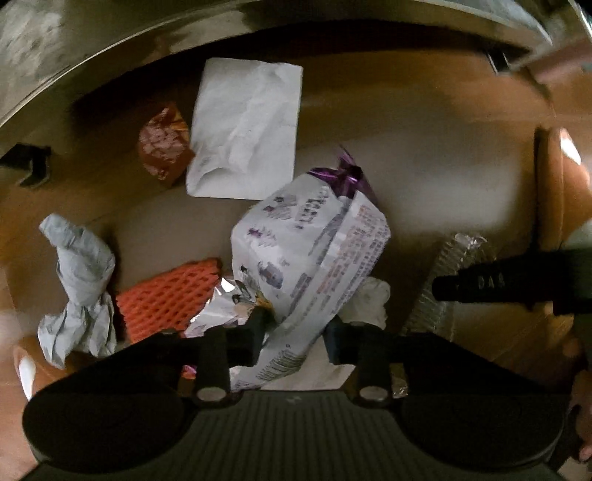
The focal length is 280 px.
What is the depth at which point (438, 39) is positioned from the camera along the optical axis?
0.739 ft

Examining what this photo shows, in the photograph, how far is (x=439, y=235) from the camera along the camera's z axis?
0.243 meters

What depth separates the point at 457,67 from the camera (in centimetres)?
23.1

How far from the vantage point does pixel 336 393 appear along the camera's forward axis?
0.198 feet

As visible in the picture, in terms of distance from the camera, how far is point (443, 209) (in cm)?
24.2

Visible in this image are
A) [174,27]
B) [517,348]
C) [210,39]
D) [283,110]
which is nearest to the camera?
[174,27]

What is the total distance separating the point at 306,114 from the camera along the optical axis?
21.8 cm

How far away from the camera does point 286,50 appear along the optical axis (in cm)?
21.0

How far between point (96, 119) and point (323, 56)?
0.735 feet

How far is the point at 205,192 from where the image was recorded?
0.681ft

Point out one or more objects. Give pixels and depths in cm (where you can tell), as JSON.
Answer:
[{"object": "crumpled grey tissue", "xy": [81, 281], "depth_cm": 17.2}, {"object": "white paper sheet", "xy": [248, 130], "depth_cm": 20.4}, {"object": "small white wad", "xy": [366, 303]}, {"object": "orange foam net", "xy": [170, 296]}, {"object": "red-brown wrapper", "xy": [163, 144], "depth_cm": 17.0}, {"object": "brown cardboard box", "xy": [426, 155], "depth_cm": 23.5}]

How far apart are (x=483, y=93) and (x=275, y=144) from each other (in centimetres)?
26.4

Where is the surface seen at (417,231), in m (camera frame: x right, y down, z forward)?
(0.115, -0.012, 0.240)

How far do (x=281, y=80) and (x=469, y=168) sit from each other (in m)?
0.208

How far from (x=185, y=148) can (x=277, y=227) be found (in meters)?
0.104

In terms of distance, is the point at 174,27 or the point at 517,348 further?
the point at 517,348

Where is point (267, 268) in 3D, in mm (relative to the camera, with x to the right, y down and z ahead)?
(-12, 11, 124)

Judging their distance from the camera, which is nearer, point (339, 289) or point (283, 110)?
point (339, 289)
